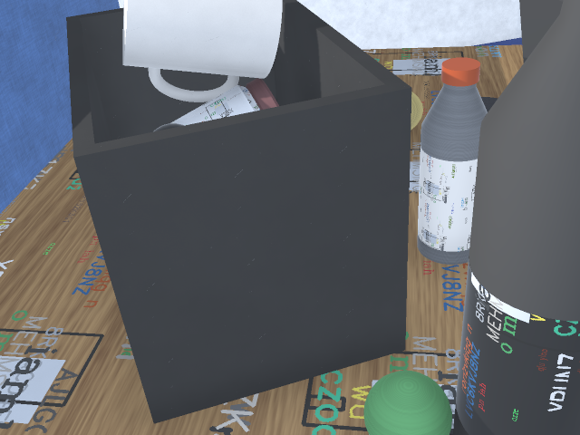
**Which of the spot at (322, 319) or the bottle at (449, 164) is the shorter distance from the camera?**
spot at (322, 319)

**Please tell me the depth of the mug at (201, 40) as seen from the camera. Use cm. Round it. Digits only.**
48

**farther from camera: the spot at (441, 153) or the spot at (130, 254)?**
spot at (441, 153)

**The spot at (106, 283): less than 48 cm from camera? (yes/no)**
no

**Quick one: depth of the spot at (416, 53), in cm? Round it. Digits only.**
106

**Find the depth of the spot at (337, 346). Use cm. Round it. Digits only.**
48

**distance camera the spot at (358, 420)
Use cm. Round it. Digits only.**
46

